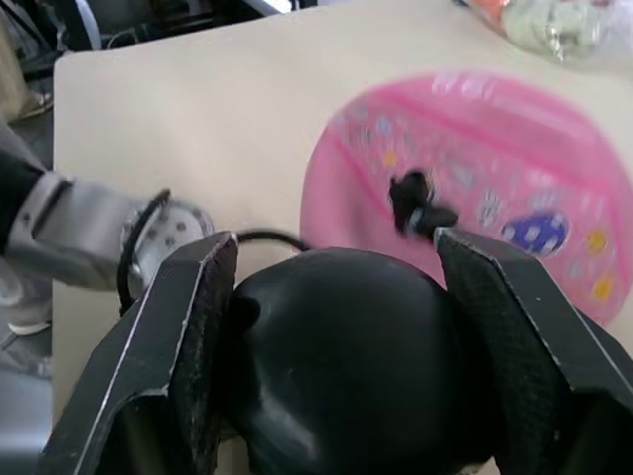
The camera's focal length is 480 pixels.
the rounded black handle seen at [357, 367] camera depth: 6.9 cm
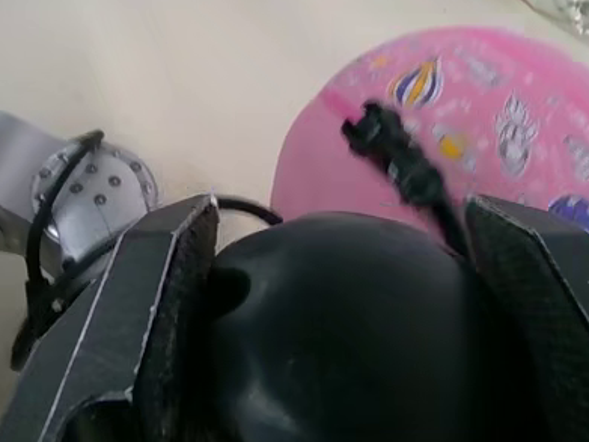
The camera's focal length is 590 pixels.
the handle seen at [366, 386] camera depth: 6.6 cm
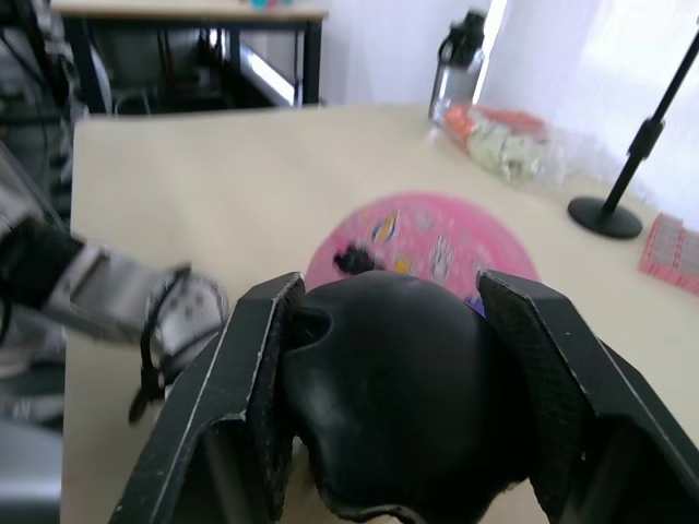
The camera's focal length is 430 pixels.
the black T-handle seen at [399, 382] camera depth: 6.6 cm
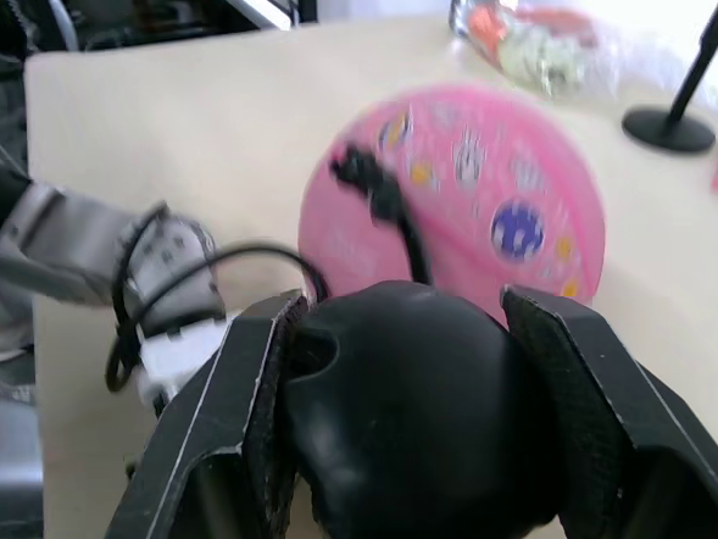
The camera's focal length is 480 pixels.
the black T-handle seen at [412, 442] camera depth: 6.4 cm
